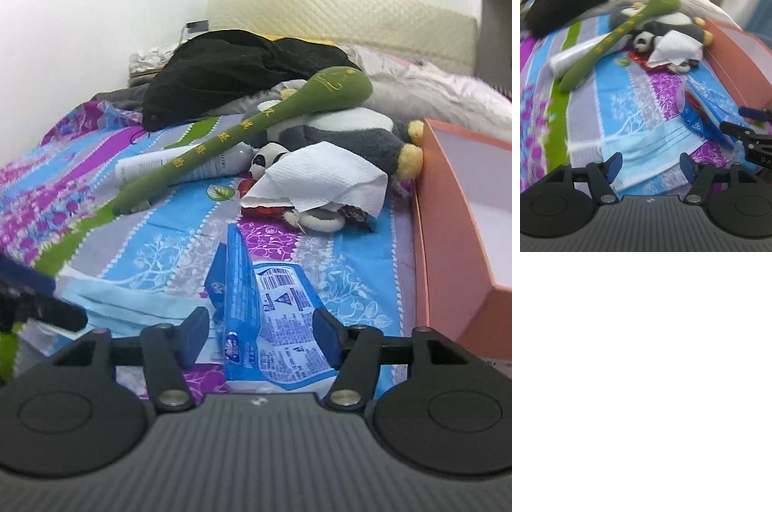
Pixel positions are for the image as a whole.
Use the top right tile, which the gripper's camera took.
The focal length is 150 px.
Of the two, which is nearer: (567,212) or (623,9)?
(567,212)

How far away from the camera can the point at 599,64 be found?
1.054 feet

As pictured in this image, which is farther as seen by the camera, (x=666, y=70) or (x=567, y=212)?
(x=666, y=70)

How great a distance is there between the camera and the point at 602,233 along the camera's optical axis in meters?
0.040

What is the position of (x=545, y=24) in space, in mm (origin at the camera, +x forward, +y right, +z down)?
(332, -374, -366)

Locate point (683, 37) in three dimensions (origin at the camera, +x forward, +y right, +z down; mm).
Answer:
(321, 97, -232)

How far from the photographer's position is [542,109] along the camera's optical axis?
0.238 meters

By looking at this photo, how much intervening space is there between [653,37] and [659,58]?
0.236 ft

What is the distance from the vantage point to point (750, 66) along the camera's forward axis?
0.819 feet

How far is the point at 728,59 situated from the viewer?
12.42 inches

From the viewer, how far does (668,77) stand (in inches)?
12.91

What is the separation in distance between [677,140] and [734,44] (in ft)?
0.956

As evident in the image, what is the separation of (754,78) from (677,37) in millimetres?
215

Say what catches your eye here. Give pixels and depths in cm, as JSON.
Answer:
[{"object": "striped bedspread", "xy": [617, 100], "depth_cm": 27.6}, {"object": "pack", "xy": [702, 116], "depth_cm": 23.4}, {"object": "light-blue face mask", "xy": [651, 147], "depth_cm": 23.7}]

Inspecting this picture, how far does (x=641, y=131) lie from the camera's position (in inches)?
9.93

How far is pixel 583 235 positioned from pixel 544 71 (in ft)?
1.219

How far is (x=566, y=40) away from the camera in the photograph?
0.354 meters

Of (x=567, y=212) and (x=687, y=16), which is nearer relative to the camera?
(x=567, y=212)
